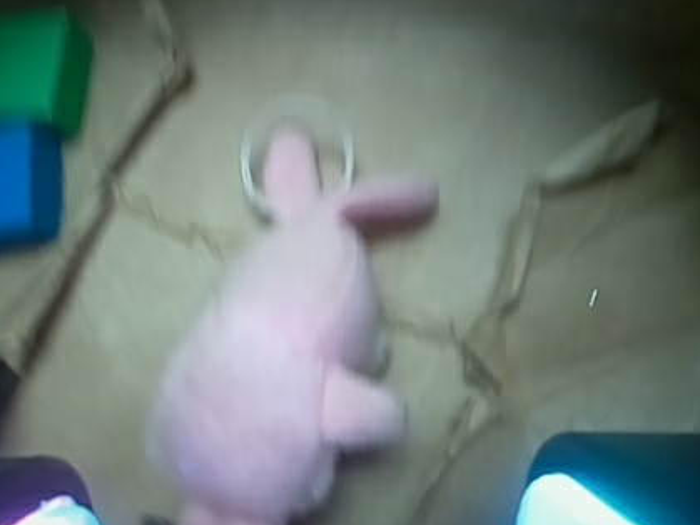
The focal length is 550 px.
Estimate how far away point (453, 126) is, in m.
0.138
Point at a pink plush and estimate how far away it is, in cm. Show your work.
Pixel: (263, 397)
Opposite edges: (196, 329), (404, 424)
Size in the image = √((404 − 196)² + (424 − 329)²) = 229 px
Real size ≈ 4.4 cm
Depth = focal length × real size / size in the image = 550 × 4.4 / 229 = 10.6 cm
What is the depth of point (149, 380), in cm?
13.8
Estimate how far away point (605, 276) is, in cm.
12.1
